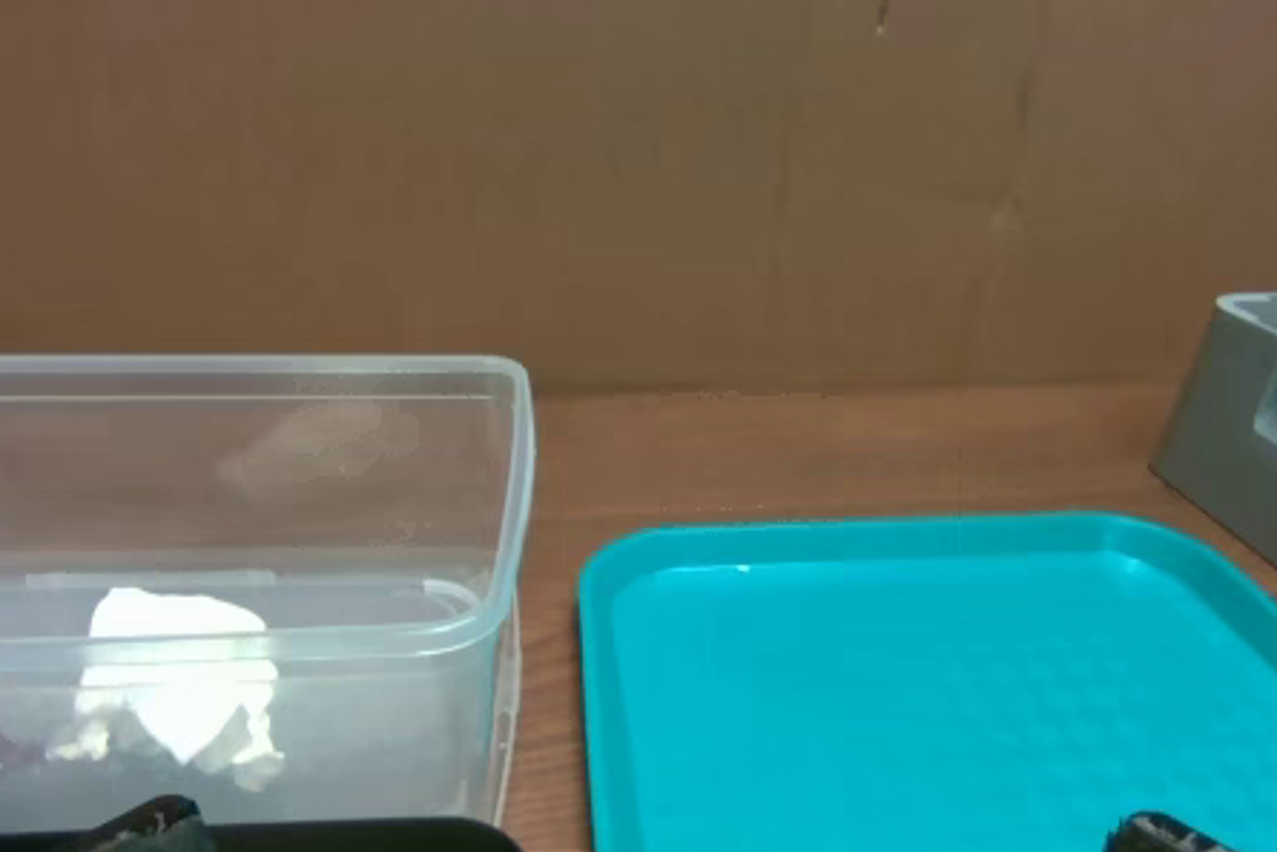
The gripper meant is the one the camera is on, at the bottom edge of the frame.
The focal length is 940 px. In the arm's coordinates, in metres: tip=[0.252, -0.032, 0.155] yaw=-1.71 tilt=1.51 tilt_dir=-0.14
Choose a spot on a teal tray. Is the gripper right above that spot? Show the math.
Teal tray: pixel (899, 698)
Going straight down, the gripper lands: below the picture
Gap right in the picture: about 0.101 m
Gap up in the picture: about 0.214 m
Picture right, in the arm's axes = (cos(yaw), sin(yaw)) = (cos(-1.71), sin(-1.71)) = (-0.139, -0.990)
Picture up, in the arm's axes = (-sin(yaw), cos(yaw)) = (0.990, -0.139)
Move = gap right * picture right + gap up * picture up = 0.101 * (-0.139, -0.990) + 0.214 * (0.990, -0.139) = (0.198, -0.130) m
Target = tip + move = (0.252, -0.032) + (0.198, -0.130) = (0.450, -0.162) m
Length of the move = sqrt(0.198^2 + (-0.130)^2) = 0.237 m
Lined up (within 0.02 m)? 0.237 >= 0.02, so no
